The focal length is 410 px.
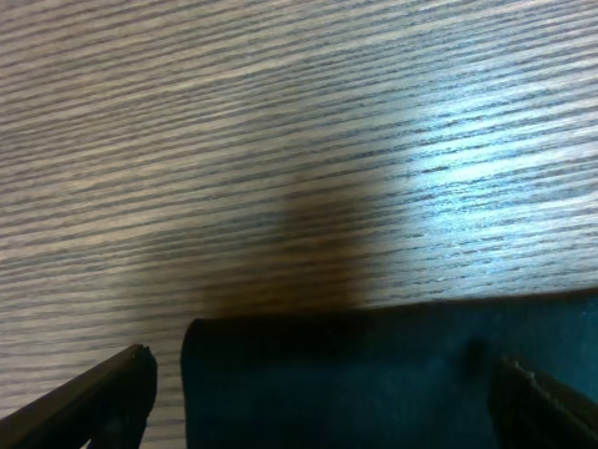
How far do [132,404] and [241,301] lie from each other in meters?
0.05

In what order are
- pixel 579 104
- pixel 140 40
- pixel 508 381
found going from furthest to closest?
pixel 140 40
pixel 579 104
pixel 508 381

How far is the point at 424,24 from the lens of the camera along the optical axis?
115 mm

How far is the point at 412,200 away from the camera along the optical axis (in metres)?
0.12

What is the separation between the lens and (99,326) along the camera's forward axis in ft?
0.45

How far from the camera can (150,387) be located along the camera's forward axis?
96mm

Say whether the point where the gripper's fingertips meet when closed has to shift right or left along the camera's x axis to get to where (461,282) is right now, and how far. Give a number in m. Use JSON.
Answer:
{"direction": "right", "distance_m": 0.043}

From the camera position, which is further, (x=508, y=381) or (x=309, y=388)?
(x=309, y=388)

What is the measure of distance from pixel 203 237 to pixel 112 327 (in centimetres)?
4.4

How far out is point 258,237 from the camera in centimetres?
12.6

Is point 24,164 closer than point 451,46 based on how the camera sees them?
No

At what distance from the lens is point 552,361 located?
11.1 centimetres

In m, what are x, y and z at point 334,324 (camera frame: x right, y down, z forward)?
(0.011, 0.031, 0.123)

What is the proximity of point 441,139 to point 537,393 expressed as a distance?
2.81 inches

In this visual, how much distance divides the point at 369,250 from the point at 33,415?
87 millimetres

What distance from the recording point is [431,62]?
115 millimetres

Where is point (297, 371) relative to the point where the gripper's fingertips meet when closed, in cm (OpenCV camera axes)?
(-0.6, 1.0, 2.7)

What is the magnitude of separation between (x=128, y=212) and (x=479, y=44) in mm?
118

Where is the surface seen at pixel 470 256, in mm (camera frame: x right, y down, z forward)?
(50, 9, 116)

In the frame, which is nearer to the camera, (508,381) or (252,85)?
(508,381)

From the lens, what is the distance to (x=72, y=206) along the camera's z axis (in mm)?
137

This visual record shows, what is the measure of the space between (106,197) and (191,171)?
0.03m

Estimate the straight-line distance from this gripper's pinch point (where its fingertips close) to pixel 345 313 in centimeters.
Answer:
3.0

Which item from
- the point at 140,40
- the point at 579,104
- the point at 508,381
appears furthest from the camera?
the point at 140,40

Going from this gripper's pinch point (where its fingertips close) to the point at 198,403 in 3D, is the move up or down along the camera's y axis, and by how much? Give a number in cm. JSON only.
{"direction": "down", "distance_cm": 2.2}

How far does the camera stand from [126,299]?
0.14m

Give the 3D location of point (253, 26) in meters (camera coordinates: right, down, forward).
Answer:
(-0.014, -0.060, 0.124)
